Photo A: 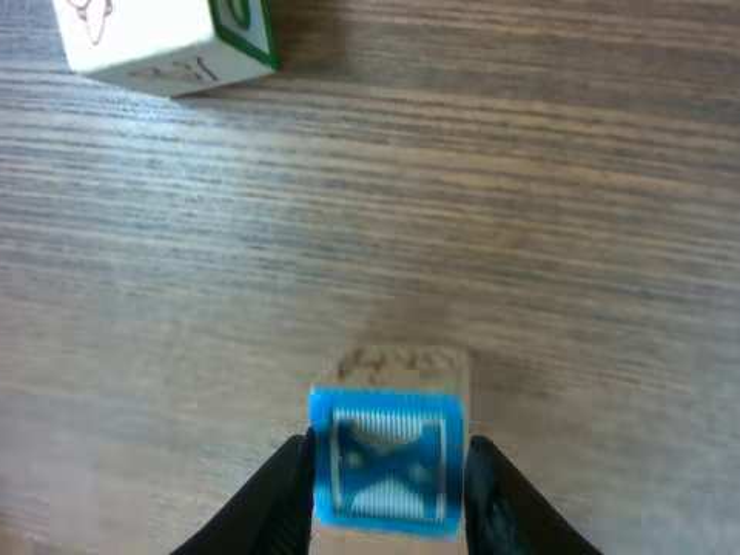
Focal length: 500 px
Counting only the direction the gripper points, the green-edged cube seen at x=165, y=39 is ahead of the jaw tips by 3 cm.
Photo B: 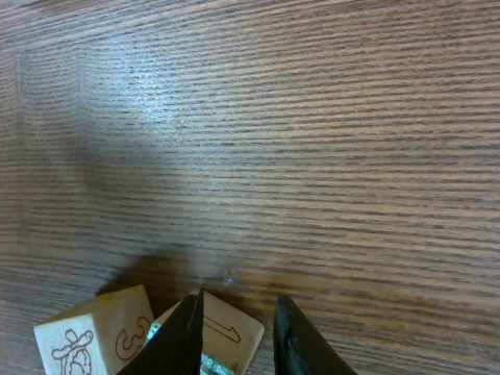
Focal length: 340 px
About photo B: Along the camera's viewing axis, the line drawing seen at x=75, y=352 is 11 cm out.
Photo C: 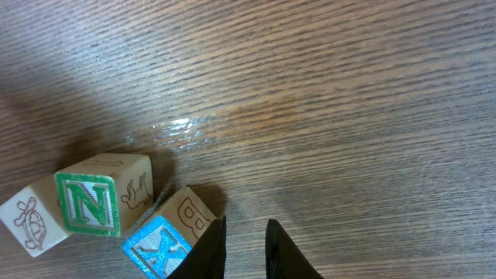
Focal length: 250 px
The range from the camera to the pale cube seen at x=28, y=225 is 12 cm.
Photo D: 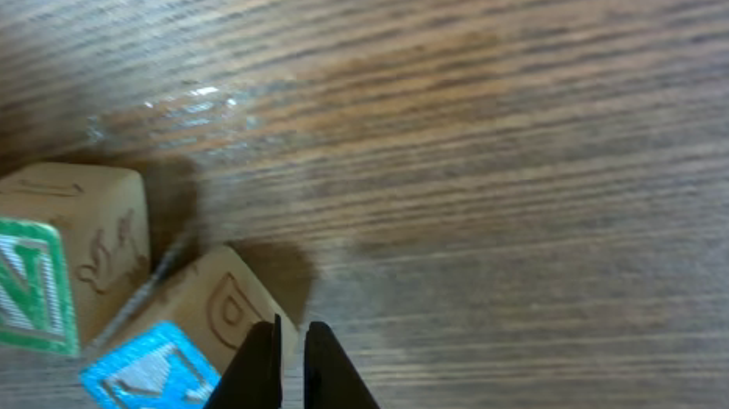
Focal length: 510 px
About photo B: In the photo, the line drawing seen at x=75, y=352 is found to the left of the gripper.
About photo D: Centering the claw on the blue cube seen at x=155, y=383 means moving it 3 cm left and 1 cm down.
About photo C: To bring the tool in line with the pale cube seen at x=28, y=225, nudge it left.
